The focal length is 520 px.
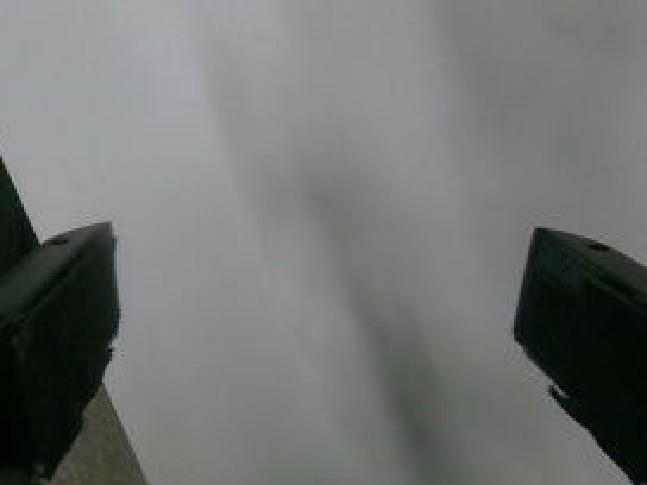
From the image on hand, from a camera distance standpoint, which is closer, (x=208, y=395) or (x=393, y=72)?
(x=393, y=72)

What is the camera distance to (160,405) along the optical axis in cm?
17.9

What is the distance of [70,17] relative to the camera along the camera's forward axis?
0.505 ft

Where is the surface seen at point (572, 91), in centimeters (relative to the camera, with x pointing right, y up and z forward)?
(7.0, 4.3, 15.4)

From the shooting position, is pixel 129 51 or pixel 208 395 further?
pixel 208 395

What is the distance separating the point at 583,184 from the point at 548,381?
0.06m

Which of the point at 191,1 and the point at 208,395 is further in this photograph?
the point at 208,395

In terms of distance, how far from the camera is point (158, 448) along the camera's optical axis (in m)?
0.18

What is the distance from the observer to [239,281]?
6.65 inches

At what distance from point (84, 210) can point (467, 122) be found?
125mm

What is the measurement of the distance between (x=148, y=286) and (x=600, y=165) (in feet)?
0.47

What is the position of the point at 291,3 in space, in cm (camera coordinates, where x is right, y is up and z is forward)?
(-1.0, 7.1, 15.2)

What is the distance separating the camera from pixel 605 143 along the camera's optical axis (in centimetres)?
15.7

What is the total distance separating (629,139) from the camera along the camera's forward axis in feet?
0.51

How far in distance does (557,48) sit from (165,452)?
0.597 feet

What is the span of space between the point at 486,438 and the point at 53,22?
19.4 centimetres

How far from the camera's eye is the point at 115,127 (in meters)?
0.16

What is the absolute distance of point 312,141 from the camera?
15.9 cm

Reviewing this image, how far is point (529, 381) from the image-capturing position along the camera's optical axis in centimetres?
17.1

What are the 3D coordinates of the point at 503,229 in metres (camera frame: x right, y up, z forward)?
(0.053, 0.004, 0.162)

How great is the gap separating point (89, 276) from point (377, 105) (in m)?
0.10
